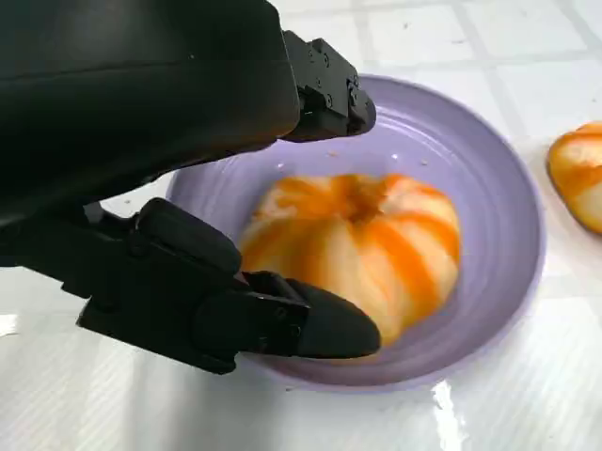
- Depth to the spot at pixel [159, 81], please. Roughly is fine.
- 6 centimeters
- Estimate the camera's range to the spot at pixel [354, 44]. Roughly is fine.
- 31 centimeters
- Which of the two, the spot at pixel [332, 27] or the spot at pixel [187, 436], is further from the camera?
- the spot at pixel [332, 27]
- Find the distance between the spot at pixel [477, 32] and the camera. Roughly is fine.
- 31 centimeters
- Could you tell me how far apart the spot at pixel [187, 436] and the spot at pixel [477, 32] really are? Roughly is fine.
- 36 centimeters
